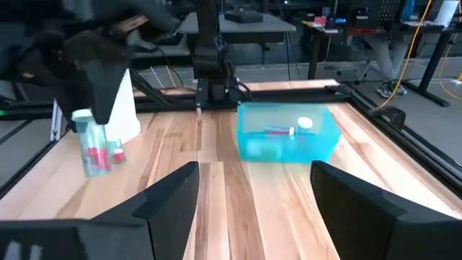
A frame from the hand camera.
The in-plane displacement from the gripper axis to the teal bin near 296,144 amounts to 9.5cm right and 11.2cm down.
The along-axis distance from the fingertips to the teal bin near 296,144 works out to 27.8cm.
